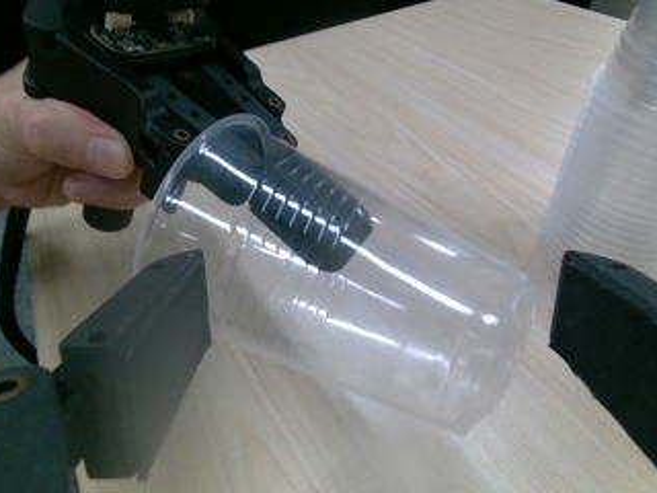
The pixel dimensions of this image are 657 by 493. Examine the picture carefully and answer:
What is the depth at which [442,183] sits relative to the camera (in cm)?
29.2

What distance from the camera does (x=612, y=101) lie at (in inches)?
6.92

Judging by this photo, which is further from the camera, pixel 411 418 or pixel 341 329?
pixel 411 418

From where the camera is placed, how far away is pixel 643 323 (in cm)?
7.3

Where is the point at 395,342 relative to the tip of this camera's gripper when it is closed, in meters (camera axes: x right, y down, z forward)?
(0.008, 0.021, 0.017)

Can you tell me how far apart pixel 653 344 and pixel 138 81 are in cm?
15.4

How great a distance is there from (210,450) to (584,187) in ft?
0.649

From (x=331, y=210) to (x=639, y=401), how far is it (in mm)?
85

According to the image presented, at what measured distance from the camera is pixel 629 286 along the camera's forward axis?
0.259ft

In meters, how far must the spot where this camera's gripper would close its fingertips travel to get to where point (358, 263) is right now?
0.017

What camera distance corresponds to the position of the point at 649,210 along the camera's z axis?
179 mm

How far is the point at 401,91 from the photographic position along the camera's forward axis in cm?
39.2

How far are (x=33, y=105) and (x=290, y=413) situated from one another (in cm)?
15.0

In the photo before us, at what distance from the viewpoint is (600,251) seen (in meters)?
0.204

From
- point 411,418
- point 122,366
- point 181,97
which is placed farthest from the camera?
point 411,418

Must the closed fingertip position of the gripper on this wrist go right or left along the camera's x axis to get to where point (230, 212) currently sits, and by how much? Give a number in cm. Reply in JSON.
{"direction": "left", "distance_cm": 3.9}

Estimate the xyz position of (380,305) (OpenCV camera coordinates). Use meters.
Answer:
(0.015, 0.017, 0.129)

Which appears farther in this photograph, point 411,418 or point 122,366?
point 411,418

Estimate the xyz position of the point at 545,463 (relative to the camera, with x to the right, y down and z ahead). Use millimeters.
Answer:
(82, 82, 166)

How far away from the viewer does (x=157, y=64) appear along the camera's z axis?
0.516 ft

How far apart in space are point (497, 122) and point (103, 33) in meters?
0.284

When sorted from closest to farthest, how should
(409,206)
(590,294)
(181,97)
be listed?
(590,294) < (181,97) < (409,206)

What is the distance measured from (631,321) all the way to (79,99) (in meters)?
0.168

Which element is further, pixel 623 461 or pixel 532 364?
pixel 532 364

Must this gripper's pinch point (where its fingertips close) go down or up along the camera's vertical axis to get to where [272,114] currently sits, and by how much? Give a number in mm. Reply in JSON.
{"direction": "up", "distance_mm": 59}

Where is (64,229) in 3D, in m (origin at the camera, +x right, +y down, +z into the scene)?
(-0.169, -0.011, 0.289)

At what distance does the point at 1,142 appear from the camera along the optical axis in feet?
0.562
